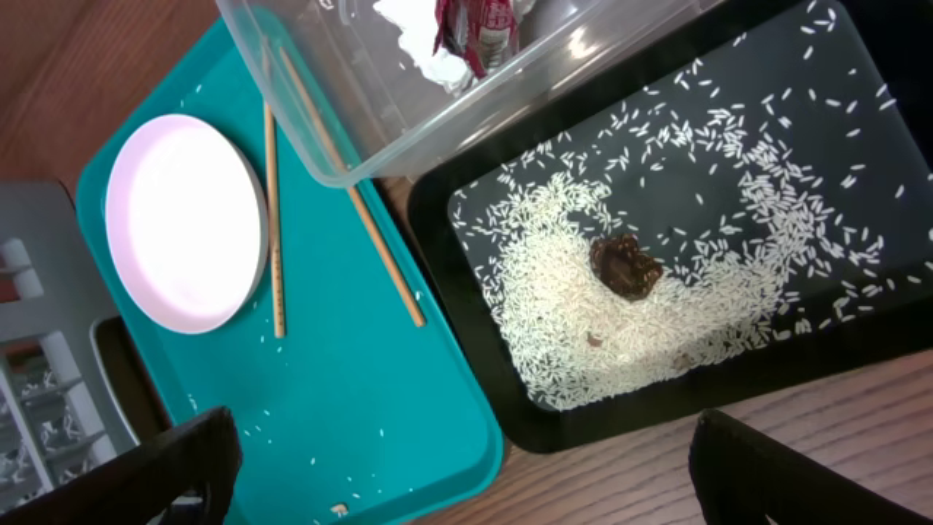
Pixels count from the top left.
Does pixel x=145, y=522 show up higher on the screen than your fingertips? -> no
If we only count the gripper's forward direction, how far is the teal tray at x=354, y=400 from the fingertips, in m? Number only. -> 0.224
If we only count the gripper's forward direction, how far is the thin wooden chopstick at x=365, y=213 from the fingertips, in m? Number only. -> 0.262
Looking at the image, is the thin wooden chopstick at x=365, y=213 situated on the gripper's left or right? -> left
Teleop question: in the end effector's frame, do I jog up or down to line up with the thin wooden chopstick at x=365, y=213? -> down
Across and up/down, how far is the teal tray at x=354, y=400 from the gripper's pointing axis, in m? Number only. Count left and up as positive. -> +0.087, -0.186
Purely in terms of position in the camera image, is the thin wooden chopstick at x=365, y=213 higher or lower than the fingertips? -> higher
